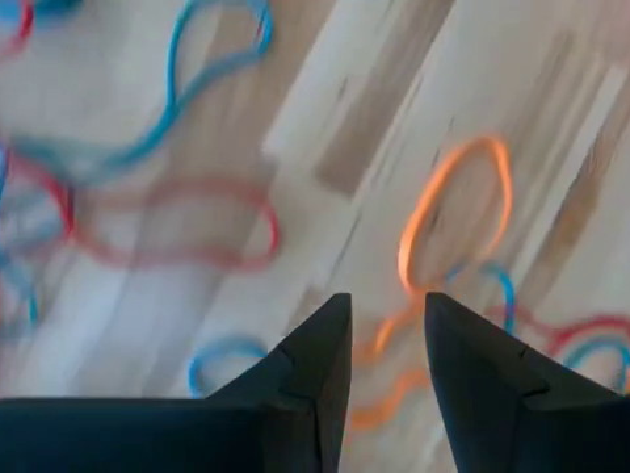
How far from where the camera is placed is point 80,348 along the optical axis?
181 millimetres

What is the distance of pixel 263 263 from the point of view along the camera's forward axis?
18.2 centimetres

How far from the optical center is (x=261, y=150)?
178mm

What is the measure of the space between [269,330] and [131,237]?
0.068 meters

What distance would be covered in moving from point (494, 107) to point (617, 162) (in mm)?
66

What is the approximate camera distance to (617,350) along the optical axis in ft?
0.627

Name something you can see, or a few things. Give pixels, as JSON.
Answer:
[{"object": "orange band", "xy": [457, 212]}]

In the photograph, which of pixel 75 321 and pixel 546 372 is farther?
pixel 75 321

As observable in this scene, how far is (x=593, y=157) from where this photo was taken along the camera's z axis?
18.4 centimetres

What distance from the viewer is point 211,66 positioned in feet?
0.574

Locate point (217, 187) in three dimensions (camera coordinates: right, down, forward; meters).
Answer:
(-0.039, -0.020, 0.178)

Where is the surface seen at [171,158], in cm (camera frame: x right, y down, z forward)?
(-5.7, -3.1, 17.7)

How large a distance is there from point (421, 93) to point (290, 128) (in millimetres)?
58

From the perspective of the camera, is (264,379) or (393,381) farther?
(393,381)

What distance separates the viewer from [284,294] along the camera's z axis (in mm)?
183

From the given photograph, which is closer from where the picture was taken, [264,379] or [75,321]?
[264,379]

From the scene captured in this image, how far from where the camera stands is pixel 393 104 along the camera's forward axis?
0.179 m

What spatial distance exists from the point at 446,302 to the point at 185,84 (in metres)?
0.137
